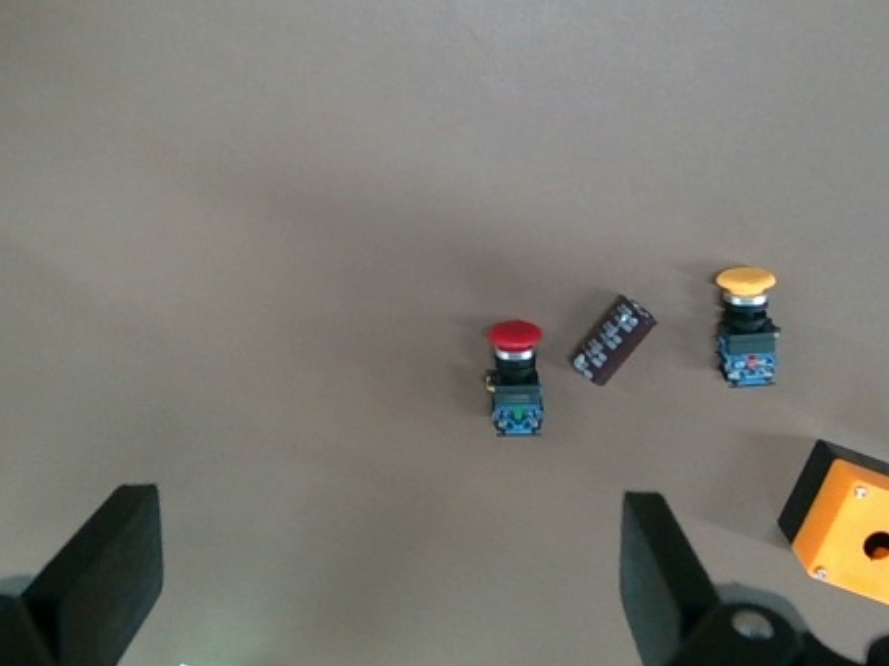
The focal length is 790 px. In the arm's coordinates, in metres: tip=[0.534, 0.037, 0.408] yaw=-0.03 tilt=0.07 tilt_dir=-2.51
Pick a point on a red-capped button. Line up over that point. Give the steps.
Red-capped button: pixel (516, 338)
Going straight down, the gripper lands at: (463, 215)
Offset right in the picture: about 0.037 m
Offset up in the picture: about -0.083 m
Picture right, in the arm's axes = (cos(yaw), sin(yaw)) = (cos(-0.03), sin(-0.03)) = (1.000, -0.030)
Picture up, in the arm's axes = (-sin(yaw), cos(yaw)) = (0.030, 1.000)
Move = offset right * picture right + offset up * picture up = 0.037 * (1.000, -0.030) + (-0.083) * (0.030, 1.000) = (0.035, -0.084) m
New position = tip + move = (0.534, 0.037) + (0.035, -0.084) = (0.569, -0.047) m
Length of the move = sqrt(0.035^2 + (-0.084)^2) = 0.091 m
Lined up to begin with (within 0.02 m)? 0.091 >= 0.02, so no
